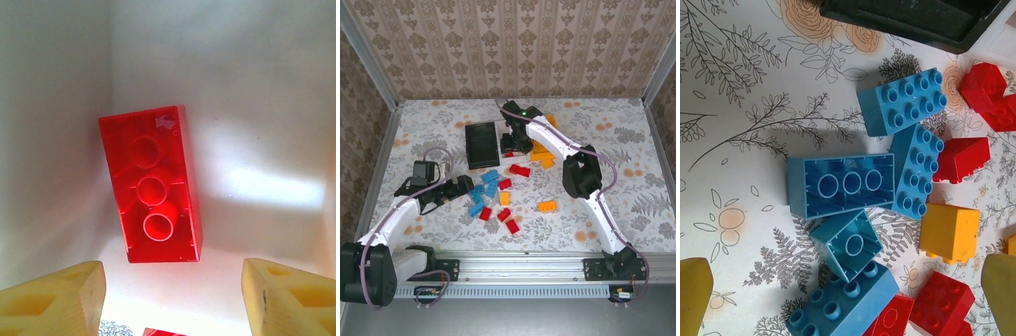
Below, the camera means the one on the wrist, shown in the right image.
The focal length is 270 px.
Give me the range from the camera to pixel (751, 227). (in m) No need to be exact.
I'd say 0.15 m.
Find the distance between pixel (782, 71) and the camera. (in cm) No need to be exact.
About 15 cm from the camera.
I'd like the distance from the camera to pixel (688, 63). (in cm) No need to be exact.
Its depth is about 12 cm.
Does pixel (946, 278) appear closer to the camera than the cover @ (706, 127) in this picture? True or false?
False
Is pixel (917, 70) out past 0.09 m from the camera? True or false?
True
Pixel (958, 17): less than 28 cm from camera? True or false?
True
